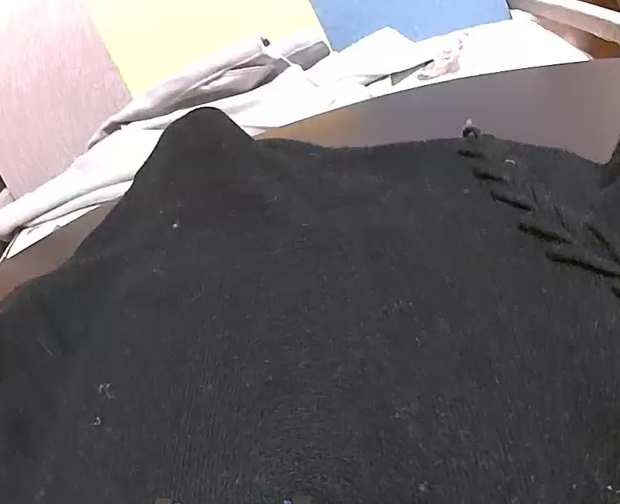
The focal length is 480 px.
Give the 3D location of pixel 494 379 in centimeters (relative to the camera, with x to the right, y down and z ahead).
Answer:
(5.9, 3.6, 13.7)

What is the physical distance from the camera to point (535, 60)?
60.4 centimetres

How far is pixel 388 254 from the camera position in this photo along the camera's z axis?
0.195 m

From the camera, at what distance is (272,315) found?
0.586 ft

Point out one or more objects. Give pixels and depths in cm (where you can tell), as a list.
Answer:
- black knit sweater (396, 346): 15.6 cm
- dark table (589, 91)

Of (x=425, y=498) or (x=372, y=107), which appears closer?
(x=425, y=498)

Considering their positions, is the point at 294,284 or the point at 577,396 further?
the point at 294,284

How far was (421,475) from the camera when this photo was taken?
0.383 ft

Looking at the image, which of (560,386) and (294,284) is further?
(294,284)

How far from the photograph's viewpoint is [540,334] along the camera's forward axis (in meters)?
0.148

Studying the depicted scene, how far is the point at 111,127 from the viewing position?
825 mm

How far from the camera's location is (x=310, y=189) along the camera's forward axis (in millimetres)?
251

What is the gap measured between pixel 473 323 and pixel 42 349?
183 millimetres

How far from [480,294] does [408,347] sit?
0.122ft

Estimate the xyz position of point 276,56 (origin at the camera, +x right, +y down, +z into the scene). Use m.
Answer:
(-0.042, -0.331, 0.752)

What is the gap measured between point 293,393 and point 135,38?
34.27 inches

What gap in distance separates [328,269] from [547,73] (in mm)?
296

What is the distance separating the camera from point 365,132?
1.103ft
